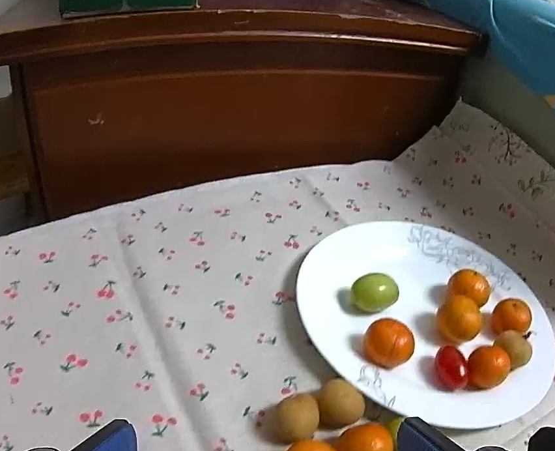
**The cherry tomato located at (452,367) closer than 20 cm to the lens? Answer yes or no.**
no

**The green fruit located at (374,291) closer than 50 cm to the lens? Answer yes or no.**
yes

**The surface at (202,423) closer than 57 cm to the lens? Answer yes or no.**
yes

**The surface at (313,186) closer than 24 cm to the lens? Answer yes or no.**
no

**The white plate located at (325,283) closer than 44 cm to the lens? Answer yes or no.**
yes

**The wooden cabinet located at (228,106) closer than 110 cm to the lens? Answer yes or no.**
yes

